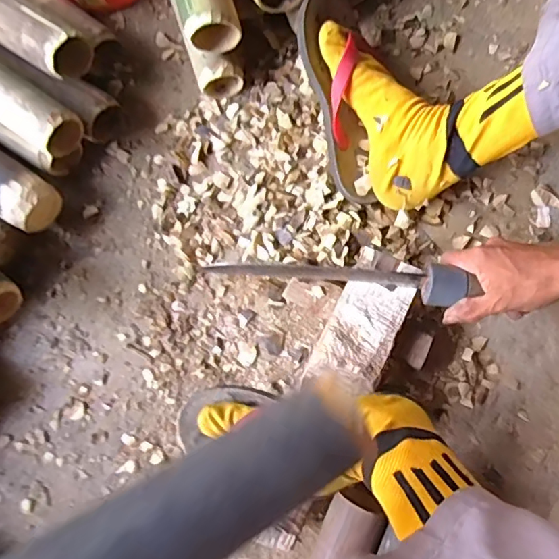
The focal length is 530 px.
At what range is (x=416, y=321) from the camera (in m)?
0.550

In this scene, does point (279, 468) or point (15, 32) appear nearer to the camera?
point (279, 468)

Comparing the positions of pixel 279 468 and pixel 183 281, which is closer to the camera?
pixel 279 468

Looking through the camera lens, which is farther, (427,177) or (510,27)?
(510,27)

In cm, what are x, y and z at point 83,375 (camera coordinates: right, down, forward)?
(-21.1, 10.3, 62.6)

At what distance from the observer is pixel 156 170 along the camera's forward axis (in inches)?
25.06

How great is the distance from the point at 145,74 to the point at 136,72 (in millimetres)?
11

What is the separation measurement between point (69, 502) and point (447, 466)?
0.434 m

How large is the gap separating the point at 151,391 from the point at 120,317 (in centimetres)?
9.0

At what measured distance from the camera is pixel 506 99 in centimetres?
45.5

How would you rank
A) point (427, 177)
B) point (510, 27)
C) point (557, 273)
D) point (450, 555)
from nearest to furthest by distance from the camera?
point (450, 555) < point (557, 273) < point (427, 177) < point (510, 27)

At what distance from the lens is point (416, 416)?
479 mm

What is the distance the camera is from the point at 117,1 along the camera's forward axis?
25.84 inches

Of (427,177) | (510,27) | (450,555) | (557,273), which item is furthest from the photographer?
(510,27)

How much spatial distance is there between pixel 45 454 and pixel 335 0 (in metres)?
0.586

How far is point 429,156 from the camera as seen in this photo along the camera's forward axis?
1.665 feet

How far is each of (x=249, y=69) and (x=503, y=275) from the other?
394 millimetres

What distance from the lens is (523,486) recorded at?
1.771ft

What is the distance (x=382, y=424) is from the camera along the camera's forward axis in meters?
0.426

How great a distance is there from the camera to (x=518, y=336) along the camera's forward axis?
55.1 centimetres

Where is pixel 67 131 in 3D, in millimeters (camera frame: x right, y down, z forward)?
(-217, -157, 573)

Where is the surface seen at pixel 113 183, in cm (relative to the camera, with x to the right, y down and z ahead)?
(-19.1, -11.6, 64.4)

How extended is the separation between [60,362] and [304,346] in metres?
0.271
